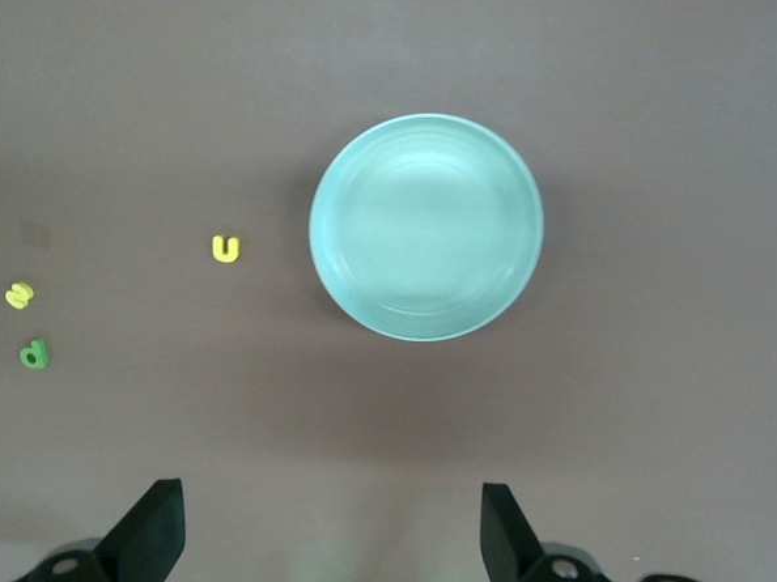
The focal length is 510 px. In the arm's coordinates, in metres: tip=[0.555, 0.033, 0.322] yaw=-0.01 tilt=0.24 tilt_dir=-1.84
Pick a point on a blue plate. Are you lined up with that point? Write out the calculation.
Blue plate: at (427, 224)
Spot straight below the gripper: (377, 256)
Error right in the image ≈ 0.046 m
Error up in the image ≈ 0.029 m
Image right, in the arm's axes = (cos(yaw), sin(yaw)) = (cos(-0.01), sin(-0.01)) = (1.000, -0.010)
Image up, in the arm's axes = (-sin(yaw), cos(yaw)) = (0.010, 1.000)
Move = error right * image right + error up * image up = 0.046 * (1.000, -0.010) + 0.029 * (0.010, 1.000) = (0.046, 0.029) m
New position = tip + move = (0.555, 0.033) + (0.046, 0.029) = (0.601, 0.062) m
Distance to move = sqrt(0.046^2 + 0.029^2) = 0.054 m
Lined up (within 0.02 m)? 0.054 >= 0.02, so no
